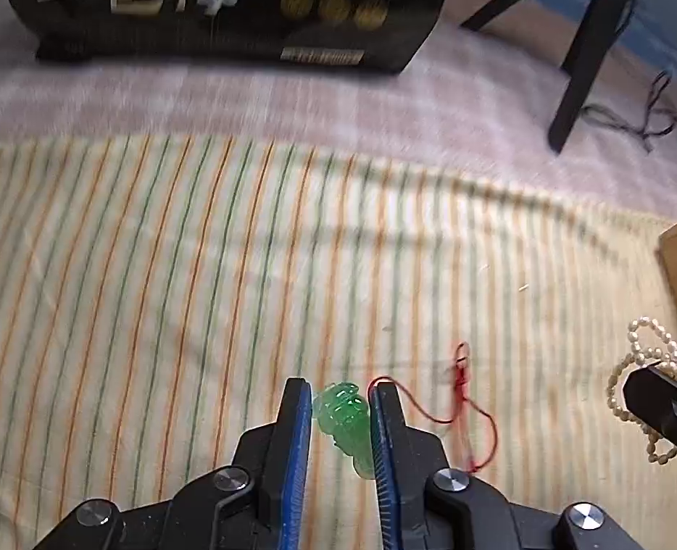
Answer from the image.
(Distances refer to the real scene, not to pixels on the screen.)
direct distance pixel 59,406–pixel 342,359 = 113 mm.
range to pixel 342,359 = 175 mm.
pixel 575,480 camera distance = 176 mm.
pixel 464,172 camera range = 233 mm.
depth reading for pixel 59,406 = 138 mm.
